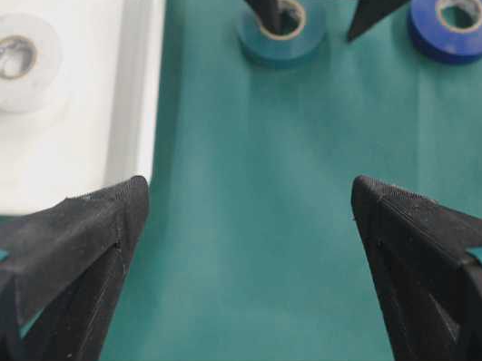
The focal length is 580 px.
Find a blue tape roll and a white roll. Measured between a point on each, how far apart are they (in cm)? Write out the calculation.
Blue tape roll: at (450, 45), depth ≈ 44.2 cm
White roll: at (13, 57), depth ≈ 45.1 cm
Gap in the image plane ≈ 33.9 cm
Depth gap = 45.1 − 44.2 = 0.9 cm
Total distance = √(gap in the image plane² + depth gap²) = √(33.9² + 0.9²) = 33.9 cm
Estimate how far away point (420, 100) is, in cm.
44.8
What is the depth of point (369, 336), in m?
0.40
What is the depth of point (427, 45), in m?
0.45
